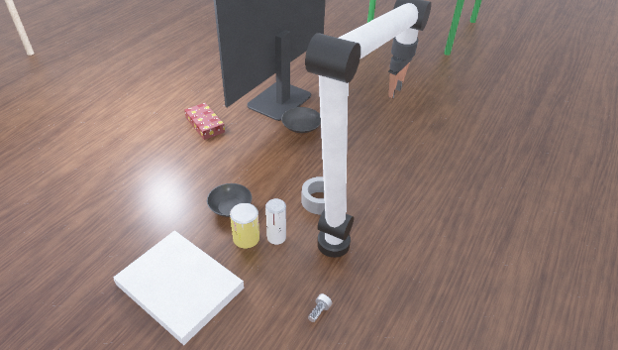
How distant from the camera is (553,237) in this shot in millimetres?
1347

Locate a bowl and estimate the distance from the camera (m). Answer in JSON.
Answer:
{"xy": [301, 119], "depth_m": 1.717}

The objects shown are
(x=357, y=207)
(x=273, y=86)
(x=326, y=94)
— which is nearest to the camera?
(x=326, y=94)

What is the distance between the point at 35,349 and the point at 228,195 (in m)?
0.63

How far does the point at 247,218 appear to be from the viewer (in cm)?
121.2

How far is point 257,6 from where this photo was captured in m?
1.45

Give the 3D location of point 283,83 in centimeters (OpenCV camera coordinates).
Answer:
(-9.4, -33.3, 172.2)

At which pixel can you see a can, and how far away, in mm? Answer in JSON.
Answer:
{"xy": [276, 221], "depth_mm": 1223}

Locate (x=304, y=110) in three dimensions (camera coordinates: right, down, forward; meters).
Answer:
(-0.018, -0.236, 1.725)

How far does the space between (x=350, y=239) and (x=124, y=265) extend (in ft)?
1.99

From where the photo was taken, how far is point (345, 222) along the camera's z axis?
1.20 meters

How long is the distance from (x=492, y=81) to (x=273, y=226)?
121.6cm

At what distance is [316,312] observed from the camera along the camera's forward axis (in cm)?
111.1

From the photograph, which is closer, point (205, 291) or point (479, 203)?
point (205, 291)

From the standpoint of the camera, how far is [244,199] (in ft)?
4.58

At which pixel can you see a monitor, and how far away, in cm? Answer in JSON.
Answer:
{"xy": [270, 30], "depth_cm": 156.6}

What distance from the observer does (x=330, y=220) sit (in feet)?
3.88

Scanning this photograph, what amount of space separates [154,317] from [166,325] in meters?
0.06

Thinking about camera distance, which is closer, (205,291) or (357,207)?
(205,291)

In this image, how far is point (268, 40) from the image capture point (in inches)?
62.16
